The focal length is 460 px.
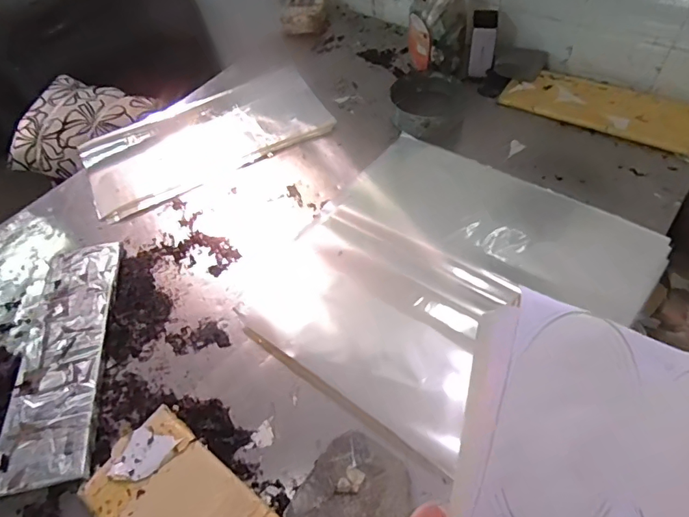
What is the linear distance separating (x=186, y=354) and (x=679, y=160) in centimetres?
105.9

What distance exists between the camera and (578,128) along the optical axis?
3.486 ft

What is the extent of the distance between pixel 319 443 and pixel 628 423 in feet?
1.459

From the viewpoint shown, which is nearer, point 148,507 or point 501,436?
point 501,436

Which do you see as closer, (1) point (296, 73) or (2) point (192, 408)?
(2) point (192, 408)

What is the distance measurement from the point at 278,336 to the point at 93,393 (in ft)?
1.019

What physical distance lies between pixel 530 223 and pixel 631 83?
47.4 cm

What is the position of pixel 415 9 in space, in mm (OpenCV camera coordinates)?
(175, -614, 1133)

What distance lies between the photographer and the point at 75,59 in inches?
71.74

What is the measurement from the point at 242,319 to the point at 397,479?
37.0cm

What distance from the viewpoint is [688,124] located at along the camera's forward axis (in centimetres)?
100.4

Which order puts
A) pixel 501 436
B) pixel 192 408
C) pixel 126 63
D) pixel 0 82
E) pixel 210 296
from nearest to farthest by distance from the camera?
1. pixel 501 436
2. pixel 192 408
3. pixel 210 296
4. pixel 0 82
5. pixel 126 63

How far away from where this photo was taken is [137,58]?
6.500 ft

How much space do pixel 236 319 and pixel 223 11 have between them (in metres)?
1.759

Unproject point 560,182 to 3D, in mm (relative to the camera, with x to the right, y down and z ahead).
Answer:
(457, -162, 973)

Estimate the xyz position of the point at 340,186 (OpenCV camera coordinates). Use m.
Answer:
(-0.009, -0.157, 1.006)

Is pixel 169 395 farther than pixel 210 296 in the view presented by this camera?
No

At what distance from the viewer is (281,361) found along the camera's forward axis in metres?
0.759

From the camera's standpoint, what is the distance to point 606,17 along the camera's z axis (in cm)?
106.2

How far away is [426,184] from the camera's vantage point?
1.080 m

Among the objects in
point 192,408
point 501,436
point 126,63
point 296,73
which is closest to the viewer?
point 501,436

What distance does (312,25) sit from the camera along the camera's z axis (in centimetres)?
136.9

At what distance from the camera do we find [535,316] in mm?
302
